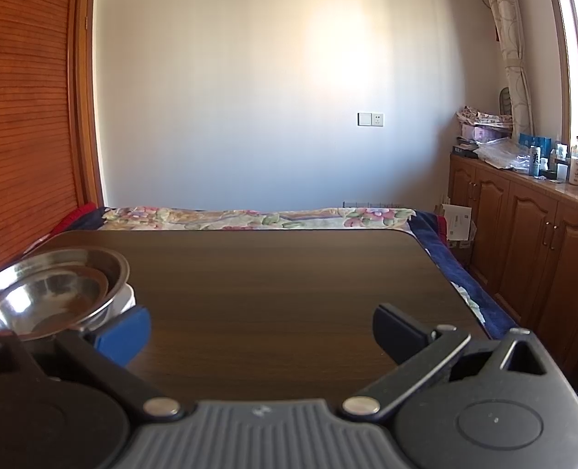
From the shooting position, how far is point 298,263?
47.9 centimetres

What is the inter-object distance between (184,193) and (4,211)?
151.2cm

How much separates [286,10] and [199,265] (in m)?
2.083

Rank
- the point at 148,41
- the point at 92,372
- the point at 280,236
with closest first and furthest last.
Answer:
the point at 92,372 → the point at 280,236 → the point at 148,41

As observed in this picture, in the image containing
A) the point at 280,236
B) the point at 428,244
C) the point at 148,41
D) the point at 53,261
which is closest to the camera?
the point at 53,261

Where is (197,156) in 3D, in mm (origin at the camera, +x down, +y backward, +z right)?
(-536, -2236, -620)

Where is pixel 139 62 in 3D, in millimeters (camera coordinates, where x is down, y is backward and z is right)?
(-1222, -2018, -1041)

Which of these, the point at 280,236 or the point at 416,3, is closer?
the point at 280,236

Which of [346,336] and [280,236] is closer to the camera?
[346,336]

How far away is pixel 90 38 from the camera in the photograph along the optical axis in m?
1.874

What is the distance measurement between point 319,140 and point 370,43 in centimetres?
75.8

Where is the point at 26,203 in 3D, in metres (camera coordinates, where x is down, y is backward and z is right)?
(-0.108, -0.966, -0.950)

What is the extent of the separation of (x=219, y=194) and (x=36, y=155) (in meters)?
1.404

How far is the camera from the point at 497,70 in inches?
74.86

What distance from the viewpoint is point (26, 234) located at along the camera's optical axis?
0.969 metres

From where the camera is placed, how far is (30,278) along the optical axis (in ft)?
0.893

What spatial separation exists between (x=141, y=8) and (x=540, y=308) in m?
2.975

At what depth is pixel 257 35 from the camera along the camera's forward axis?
195.9 cm

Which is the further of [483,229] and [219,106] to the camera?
[219,106]

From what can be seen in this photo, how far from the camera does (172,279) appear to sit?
43.0cm

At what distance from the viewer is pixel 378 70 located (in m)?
2.003

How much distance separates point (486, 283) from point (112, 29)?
3.000 meters

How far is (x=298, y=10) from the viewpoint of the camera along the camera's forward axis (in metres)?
1.889
